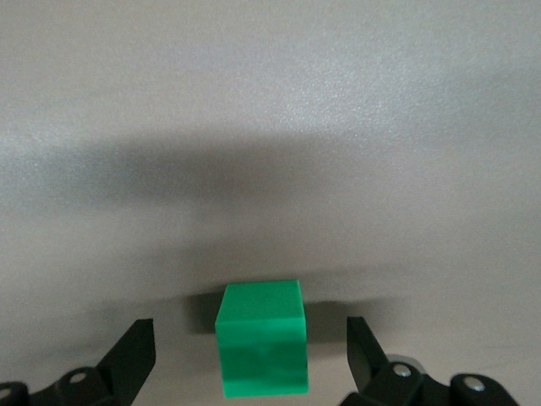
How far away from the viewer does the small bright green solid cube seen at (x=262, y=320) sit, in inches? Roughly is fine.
5
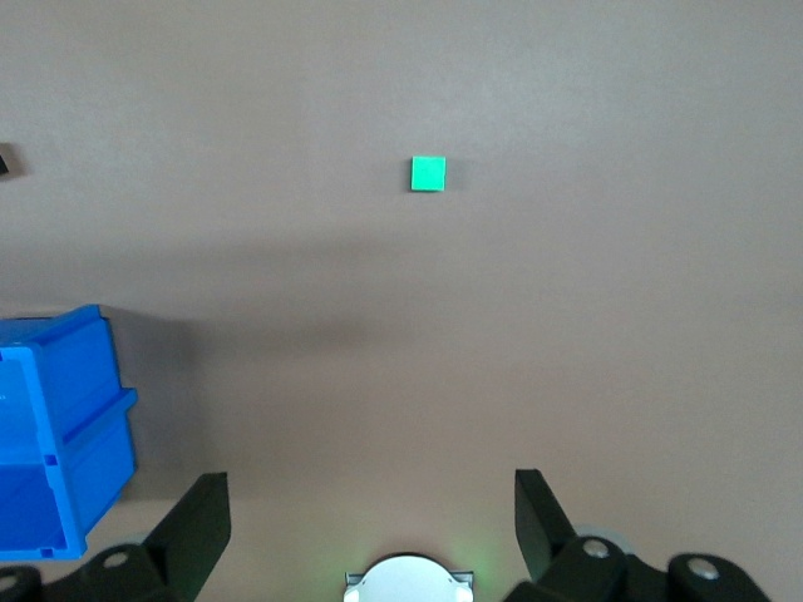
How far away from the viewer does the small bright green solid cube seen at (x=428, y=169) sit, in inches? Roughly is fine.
21
